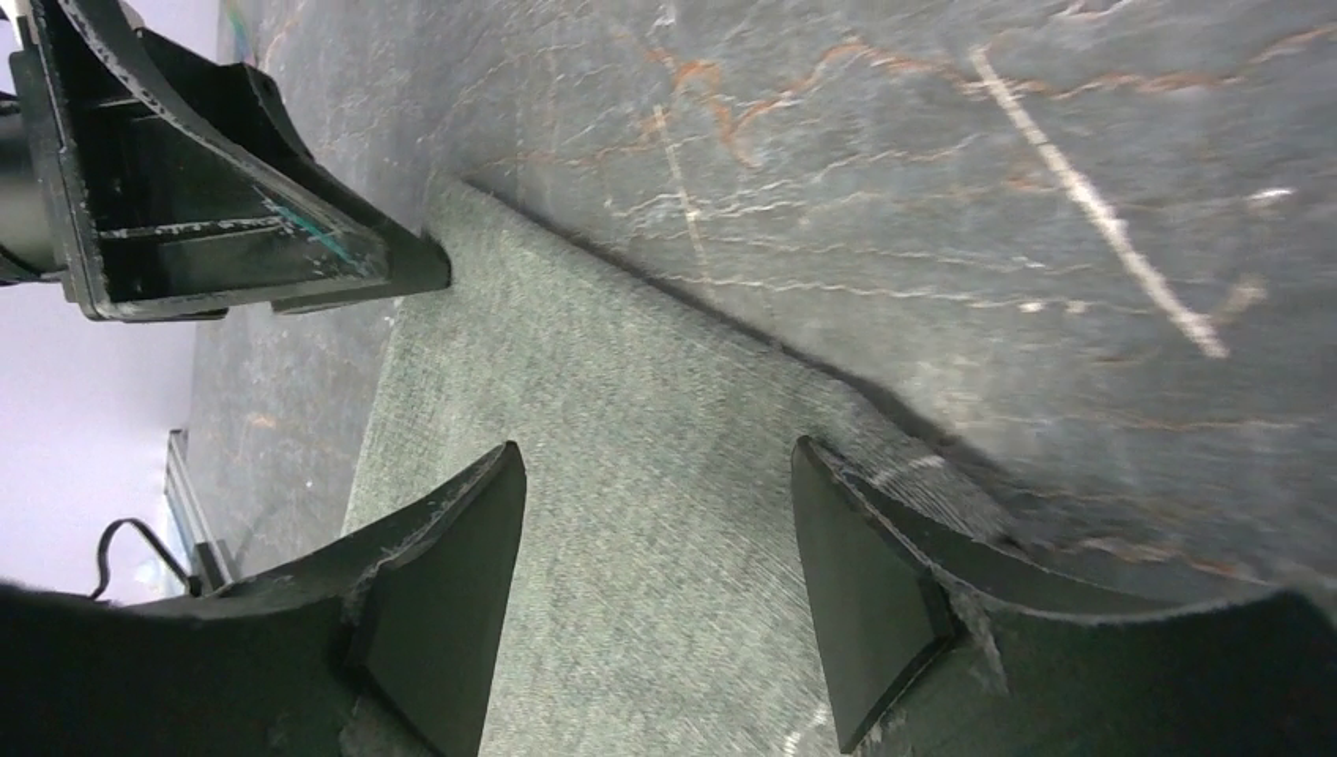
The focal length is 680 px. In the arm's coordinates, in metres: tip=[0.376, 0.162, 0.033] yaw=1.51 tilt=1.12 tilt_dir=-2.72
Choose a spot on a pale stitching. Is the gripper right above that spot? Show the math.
Pale stitching: at (1195, 324)
Going straight down, the gripper lands at: (735, 451)
Error right in the image ~ 0.093 m
Error up in the image ~ 0.024 m
Image right, in the arm's axes = (cos(yaw), sin(yaw)) = (cos(1.51), sin(1.51)) = (0.061, 0.998)
Image up, in the arm's axes = (-sin(yaw), cos(yaw)) = (-0.998, 0.061)
Move = error right * image right + error up * image up = 0.093 * (0.061, 0.998) + 0.024 * (-0.998, 0.061) = (-0.018, 0.094) m
Goal = tip + move = (0.376, 0.162) + (-0.018, 0.094) = (0.358, 0.256) m
Distance to move = sqrt((-0.018)**2 + 0.094**2) = 0.096 m
Lined up (within 0.02 m)? 0.096 >= 0.02, so no
